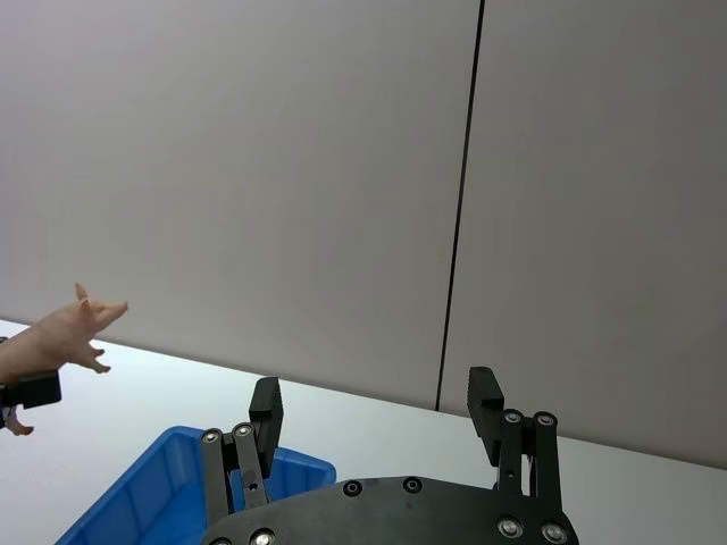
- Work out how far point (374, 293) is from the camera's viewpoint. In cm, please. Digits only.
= 54
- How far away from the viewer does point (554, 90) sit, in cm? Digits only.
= 41
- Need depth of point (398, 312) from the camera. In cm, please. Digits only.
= 54
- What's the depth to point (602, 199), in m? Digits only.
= 0.43
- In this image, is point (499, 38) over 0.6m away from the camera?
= No
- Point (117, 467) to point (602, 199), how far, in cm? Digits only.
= 58
